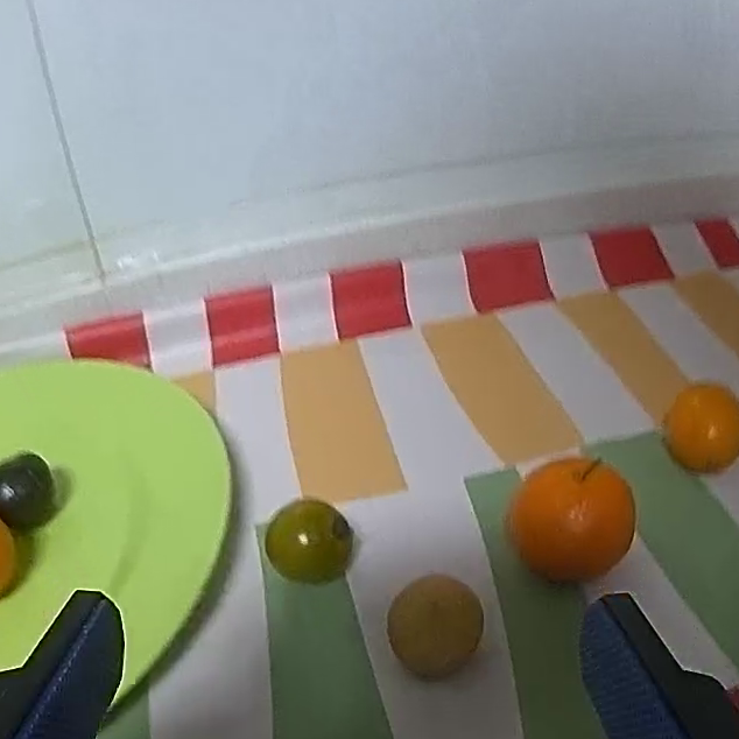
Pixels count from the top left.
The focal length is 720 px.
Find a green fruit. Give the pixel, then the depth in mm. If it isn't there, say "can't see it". (308, 541), 218 millimetres
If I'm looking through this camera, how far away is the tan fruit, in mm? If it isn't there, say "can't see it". Close to 191 millimetres.
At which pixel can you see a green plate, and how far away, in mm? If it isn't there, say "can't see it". (150, 462), 272 millimetres
